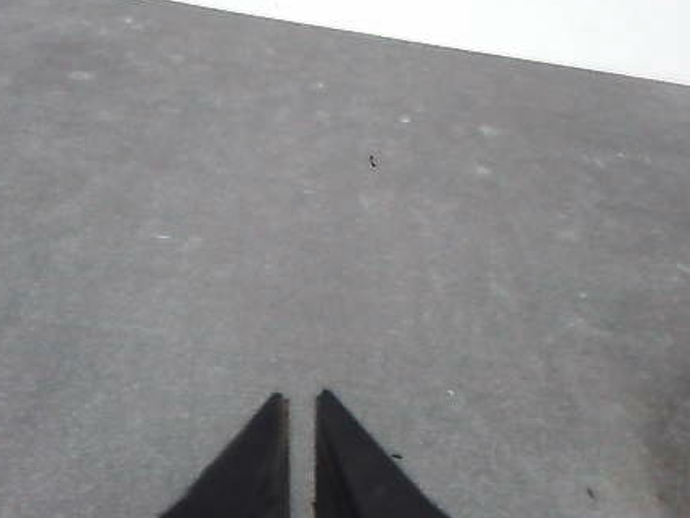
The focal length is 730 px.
Is the spot at (166, 126) less than 70 centimeters from the camera?
Answer:
Yes.
How far would I have to move to get from the spot at (24, 277) to the spot at (272, 221) in a straight line?
Answer:
13 centimeters.
The spot at (68, 57) or the spot at (272, 221), which one's closer?
Answer:
The spot at (272, 221).
Farther one, the spot at (655, 55) or the spot at (472, 269)?
Answer:
The spot at (655, 55).
